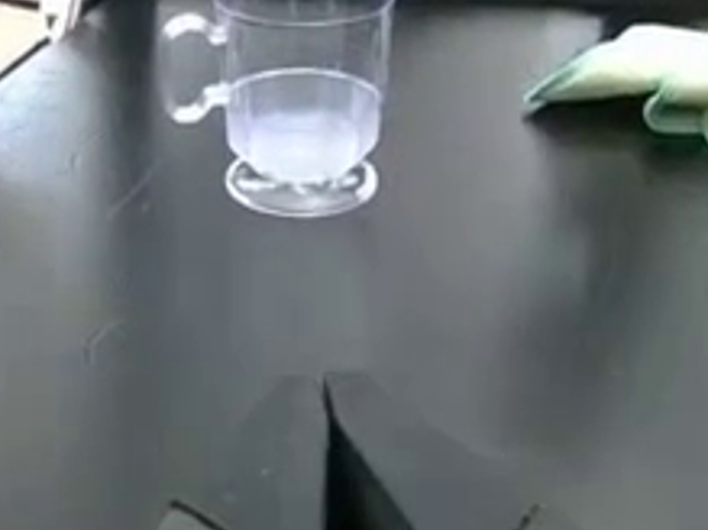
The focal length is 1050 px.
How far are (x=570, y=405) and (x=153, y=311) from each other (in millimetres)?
146

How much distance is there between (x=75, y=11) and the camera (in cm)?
65.3

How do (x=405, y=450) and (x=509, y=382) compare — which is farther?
(x=509, y=382)

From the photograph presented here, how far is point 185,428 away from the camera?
322 mm

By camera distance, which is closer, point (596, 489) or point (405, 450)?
point (405, 450)

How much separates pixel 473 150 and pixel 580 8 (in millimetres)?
218

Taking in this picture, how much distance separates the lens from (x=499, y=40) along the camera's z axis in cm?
61.6

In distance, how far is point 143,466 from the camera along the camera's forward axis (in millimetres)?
305

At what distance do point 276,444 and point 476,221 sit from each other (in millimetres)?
355

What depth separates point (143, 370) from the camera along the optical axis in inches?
13.57

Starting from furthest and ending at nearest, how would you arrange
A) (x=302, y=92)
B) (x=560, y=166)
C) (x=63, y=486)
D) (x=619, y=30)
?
(x=619, y=30), (x=560, y=166), (x=302, y=92), (x=63, y=486)

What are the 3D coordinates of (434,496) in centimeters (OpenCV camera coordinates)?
(0.6, 1.7, 7.8)

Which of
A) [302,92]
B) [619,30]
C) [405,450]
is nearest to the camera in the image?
[405,450]

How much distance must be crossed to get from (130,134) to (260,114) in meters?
0.11

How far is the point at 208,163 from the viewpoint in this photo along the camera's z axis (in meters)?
0.48

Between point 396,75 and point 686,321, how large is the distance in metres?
0.25

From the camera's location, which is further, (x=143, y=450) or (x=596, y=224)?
(x=596, y=224)

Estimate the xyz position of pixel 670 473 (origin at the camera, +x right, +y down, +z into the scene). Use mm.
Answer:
(88, 59, 311)

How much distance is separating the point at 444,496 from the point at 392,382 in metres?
0.27

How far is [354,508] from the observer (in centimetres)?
8.7

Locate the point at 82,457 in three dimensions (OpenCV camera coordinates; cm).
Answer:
(-8.2, 5.7, 30.8)

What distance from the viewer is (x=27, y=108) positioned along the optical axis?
1.747 ft

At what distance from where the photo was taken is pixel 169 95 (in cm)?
54.5
